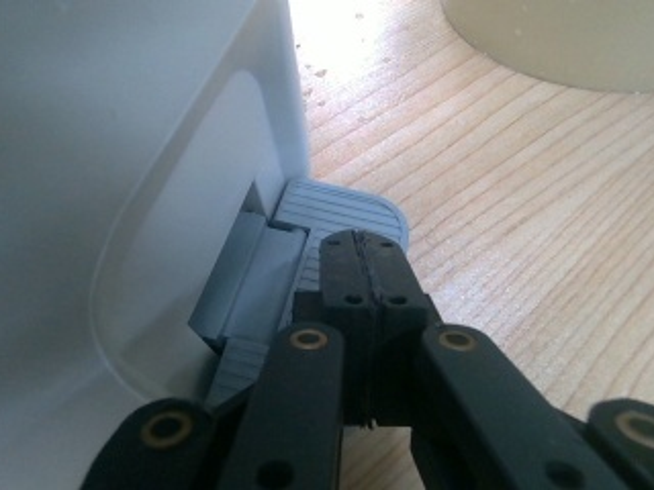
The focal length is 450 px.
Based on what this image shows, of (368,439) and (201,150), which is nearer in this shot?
(201,150)

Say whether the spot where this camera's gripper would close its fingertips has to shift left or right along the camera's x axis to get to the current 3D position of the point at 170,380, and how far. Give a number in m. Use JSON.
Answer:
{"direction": "left", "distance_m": 0.034}

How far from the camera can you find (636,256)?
0.124 meters

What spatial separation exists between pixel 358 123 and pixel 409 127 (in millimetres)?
18

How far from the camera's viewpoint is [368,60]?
7.17 inches

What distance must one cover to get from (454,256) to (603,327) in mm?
41

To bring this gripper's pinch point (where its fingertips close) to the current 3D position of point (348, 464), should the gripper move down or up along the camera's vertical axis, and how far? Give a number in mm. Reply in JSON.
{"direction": "down", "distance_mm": 44}

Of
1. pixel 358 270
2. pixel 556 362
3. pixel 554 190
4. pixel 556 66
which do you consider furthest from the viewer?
pixel 556 66

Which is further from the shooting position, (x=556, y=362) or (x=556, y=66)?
(x=556, y=66)

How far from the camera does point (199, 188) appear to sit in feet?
0.245

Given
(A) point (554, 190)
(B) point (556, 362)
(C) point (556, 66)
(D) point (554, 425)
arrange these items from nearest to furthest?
1. (D) point (554, 425)
2. (B) point (556, 362)
3. (A) point (554, 190)
4. (C) point (556, 66)

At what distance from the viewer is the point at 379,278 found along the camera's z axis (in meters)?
0.084

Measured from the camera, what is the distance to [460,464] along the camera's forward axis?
61mm

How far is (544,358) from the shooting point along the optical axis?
11.2 cm

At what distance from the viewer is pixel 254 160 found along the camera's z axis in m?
0.094

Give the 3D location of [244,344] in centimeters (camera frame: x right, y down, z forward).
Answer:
(-1.8, 2.1, 9.5)

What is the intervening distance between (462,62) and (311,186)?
0.094 meters

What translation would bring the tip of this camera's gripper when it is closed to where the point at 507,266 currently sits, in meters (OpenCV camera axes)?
(0.045, -0.002, 0.012)

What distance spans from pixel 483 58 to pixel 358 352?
14.6 centimetres

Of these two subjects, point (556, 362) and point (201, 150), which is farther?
point (556, 362)

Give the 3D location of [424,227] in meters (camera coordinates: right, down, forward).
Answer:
(0.029, -0.005, 0.136)

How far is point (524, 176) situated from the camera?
142mm

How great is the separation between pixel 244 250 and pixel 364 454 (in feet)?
0.184

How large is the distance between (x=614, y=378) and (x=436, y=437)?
0.065 meters

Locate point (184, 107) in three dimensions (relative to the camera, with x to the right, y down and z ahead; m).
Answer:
(-0.020, -0.020, 0.062)

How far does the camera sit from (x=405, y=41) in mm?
186

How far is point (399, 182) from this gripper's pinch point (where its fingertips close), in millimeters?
46
